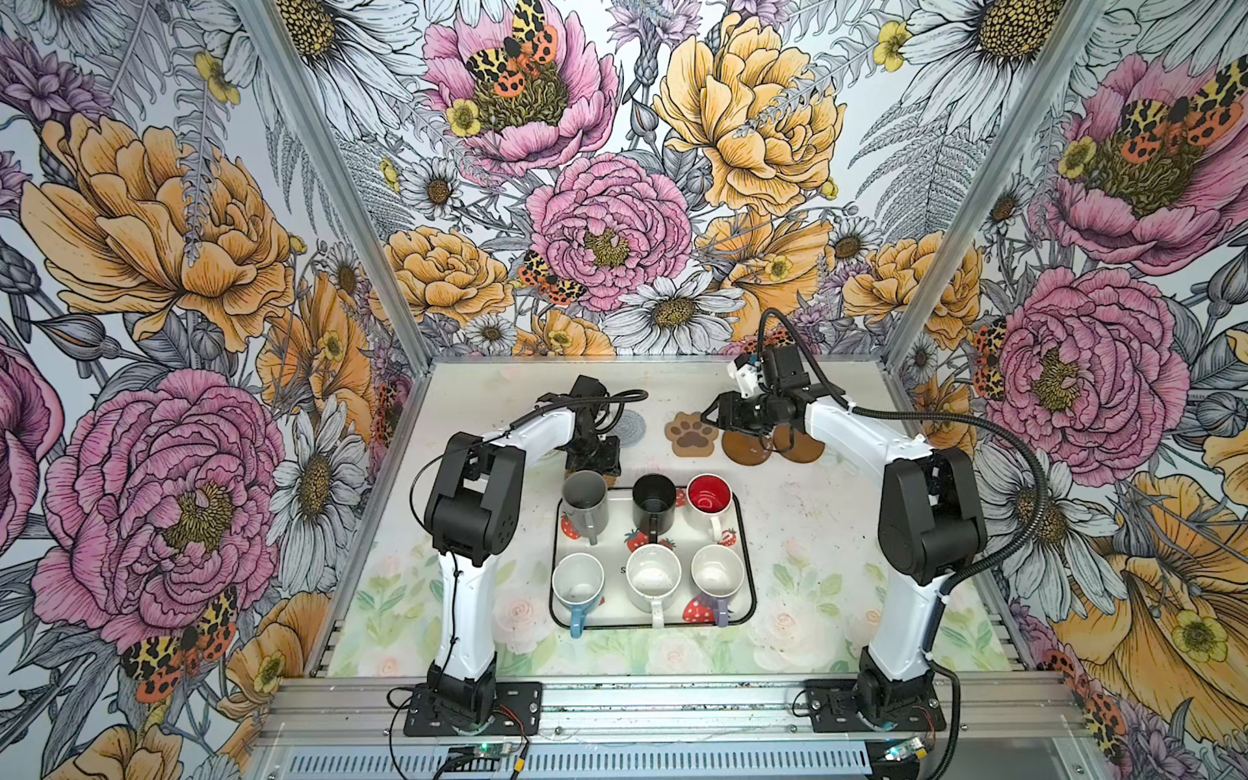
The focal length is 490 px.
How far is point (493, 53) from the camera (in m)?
0.794
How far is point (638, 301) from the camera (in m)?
1.161
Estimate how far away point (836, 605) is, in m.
0.862
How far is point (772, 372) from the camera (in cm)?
80.4
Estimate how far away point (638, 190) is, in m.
0.966
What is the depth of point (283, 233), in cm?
79.5
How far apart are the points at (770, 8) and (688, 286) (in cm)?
50.6
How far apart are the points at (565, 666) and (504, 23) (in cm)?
101.9
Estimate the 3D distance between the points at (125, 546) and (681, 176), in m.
0.965
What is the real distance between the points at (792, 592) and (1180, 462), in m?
0.545
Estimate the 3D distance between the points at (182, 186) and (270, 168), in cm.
17.6
